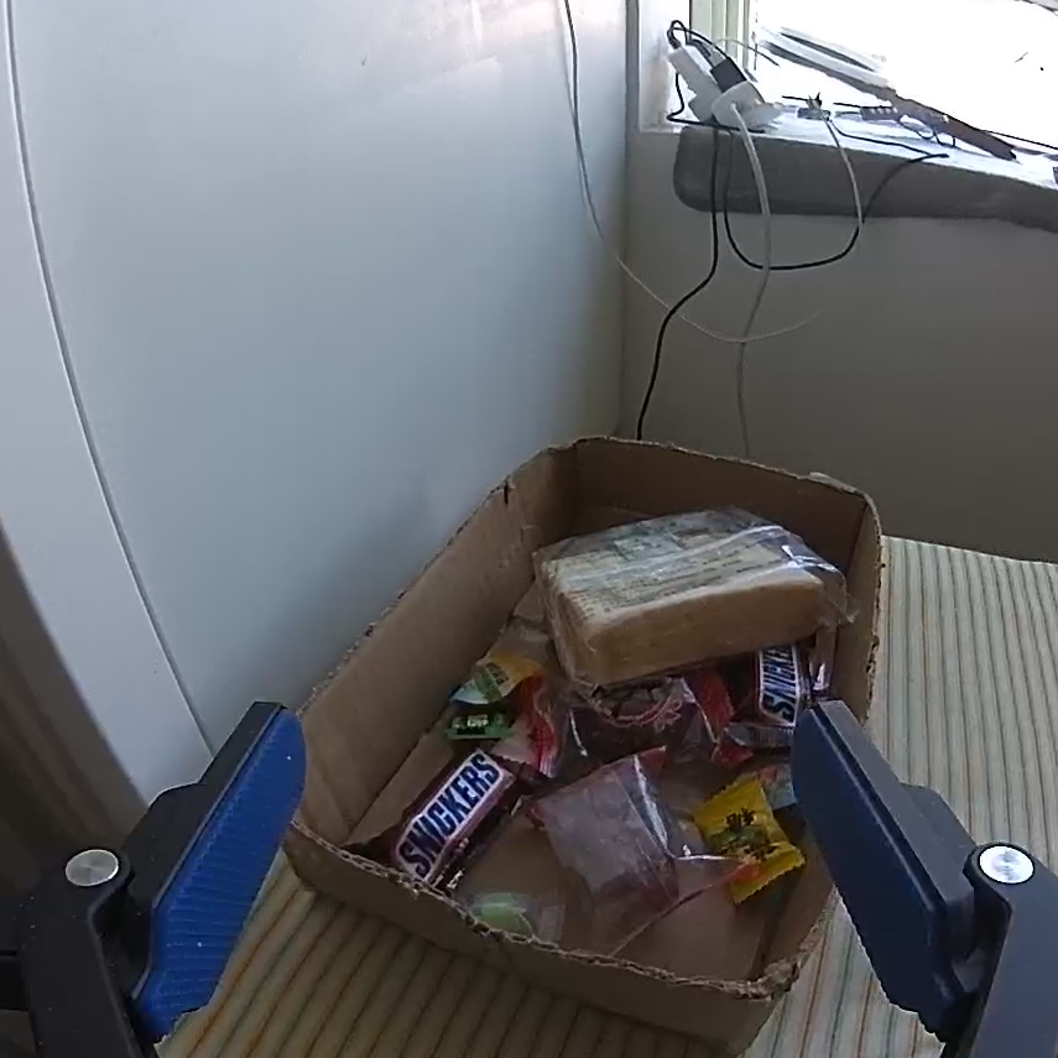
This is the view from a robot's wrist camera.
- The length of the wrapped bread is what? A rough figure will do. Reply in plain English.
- Based on the photo, the length of the wrapped bread is estimated at 12 centimetres.
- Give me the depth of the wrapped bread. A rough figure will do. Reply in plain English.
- Seen from the camera, the wrapped bread lies at a depth of 29 centimetres.
